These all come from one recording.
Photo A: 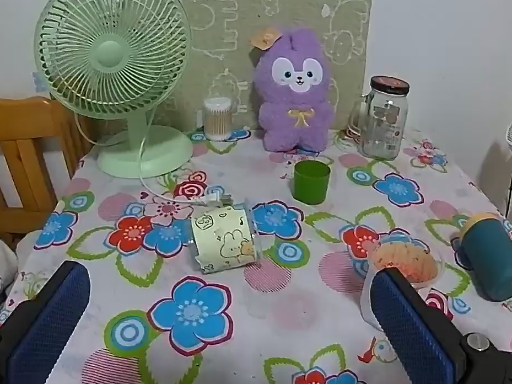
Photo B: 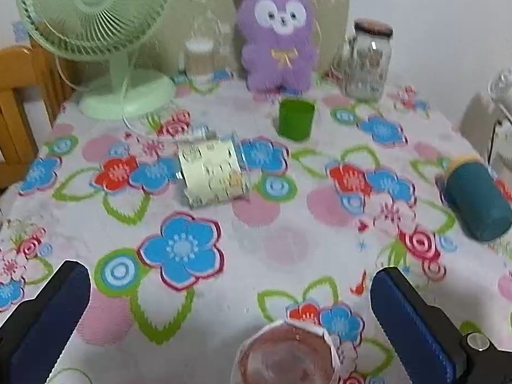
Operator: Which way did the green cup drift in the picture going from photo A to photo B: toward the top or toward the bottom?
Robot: toward the top
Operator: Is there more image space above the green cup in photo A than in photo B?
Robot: yes
